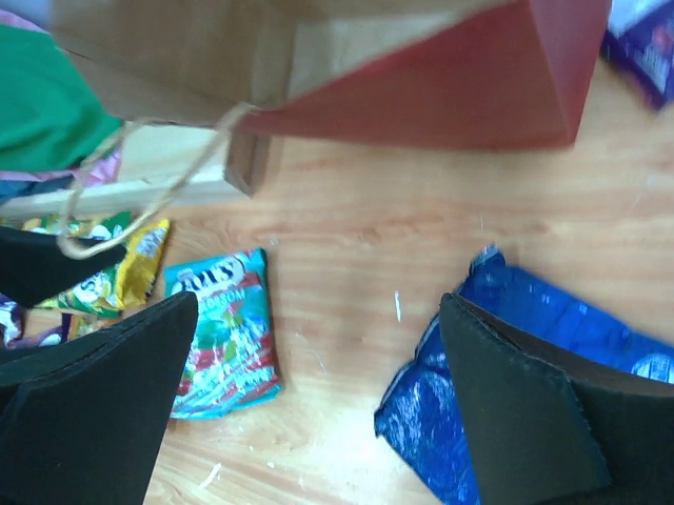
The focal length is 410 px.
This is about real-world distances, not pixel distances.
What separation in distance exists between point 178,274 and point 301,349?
18.0 centimetres

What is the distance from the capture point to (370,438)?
34.6 centimetres

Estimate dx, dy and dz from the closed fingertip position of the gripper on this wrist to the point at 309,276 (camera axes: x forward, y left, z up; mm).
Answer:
(267, 19, -7)

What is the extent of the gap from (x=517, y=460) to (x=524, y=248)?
279 millimetres

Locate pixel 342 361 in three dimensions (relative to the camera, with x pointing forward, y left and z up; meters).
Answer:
(0.375, -0.008, -0.102)

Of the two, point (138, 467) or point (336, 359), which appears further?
point (336, 359)

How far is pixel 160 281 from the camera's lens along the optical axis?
1.638 ft

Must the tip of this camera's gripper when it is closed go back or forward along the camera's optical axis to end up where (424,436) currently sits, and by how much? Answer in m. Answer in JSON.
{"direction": "forward", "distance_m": 0.153}

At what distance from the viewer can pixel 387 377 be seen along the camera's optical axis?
354mm

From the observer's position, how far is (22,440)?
6.7 cm

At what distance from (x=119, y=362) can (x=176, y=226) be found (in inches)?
17.66

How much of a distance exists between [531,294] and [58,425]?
30.1cm

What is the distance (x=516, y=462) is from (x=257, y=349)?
1.068 ft

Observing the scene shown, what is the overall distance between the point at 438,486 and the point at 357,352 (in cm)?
12.3

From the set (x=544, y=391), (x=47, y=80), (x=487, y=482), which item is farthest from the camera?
(x=47, y=80)

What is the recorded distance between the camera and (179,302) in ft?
0.44

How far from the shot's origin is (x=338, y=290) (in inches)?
15.64

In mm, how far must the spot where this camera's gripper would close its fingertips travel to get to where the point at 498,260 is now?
215

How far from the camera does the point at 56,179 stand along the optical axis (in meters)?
0.60

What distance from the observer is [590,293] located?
308 millimetres

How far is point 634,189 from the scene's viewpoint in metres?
0.32

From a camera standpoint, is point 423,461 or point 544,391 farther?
point 423,461

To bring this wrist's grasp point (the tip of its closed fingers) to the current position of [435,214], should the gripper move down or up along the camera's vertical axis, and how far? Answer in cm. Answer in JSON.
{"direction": "up", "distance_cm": 5.3}

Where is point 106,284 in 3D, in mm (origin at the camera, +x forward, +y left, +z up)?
(497, 278, -42)

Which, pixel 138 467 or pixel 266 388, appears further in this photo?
pixel 266 388

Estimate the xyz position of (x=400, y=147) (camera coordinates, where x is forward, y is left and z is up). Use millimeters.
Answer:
(409, -67, 102)

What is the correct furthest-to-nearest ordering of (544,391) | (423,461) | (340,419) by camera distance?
(340,419)
(423,461)
(544,391)
